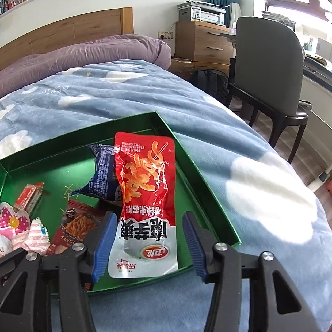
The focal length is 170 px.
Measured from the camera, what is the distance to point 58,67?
71.6cm

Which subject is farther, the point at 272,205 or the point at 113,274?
the point at 272,205

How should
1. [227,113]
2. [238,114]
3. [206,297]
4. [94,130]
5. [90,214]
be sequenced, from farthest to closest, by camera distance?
[238,114], [227,113], [94,130], [90,214], [206,297]

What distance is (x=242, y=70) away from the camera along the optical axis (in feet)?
2.343

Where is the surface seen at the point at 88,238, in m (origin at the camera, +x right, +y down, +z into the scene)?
(-0.043, 0.041, 0.078)

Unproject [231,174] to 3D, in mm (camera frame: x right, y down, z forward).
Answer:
(83, 10, 199)

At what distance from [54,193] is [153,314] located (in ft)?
0.596

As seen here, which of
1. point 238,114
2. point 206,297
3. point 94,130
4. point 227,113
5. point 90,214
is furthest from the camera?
point 238,114

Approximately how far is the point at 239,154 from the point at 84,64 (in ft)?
3.292

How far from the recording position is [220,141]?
0.815ft

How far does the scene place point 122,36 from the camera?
904 millimetres

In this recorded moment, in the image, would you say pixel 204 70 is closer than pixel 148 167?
No

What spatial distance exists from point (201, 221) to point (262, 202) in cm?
8.1

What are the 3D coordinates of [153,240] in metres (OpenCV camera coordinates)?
(-0.010, 0.065, 0.134)

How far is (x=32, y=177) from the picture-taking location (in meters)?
0.192

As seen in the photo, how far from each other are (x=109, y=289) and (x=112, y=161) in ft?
0.380

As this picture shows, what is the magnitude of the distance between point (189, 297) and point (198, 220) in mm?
79

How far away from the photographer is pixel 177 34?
4.344 ft

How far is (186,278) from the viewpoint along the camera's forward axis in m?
0.118

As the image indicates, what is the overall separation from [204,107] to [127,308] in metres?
0.356

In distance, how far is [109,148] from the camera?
0.167 meters

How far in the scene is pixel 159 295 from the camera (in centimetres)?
10.7

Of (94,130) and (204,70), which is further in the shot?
(204,70)
